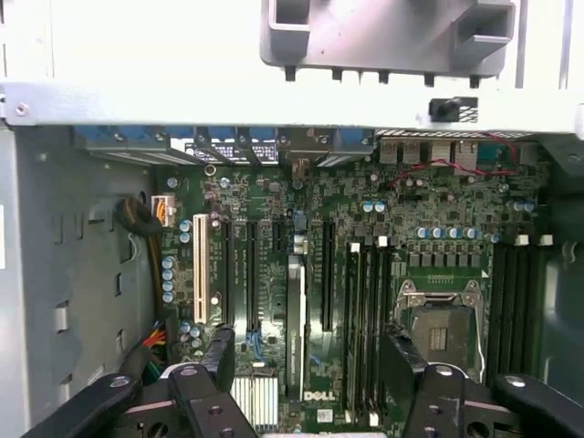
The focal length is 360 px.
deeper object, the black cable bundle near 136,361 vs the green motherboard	The green motherboard.
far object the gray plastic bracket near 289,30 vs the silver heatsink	The silver heatsink.
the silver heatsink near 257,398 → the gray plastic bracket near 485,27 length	35 centimetres.
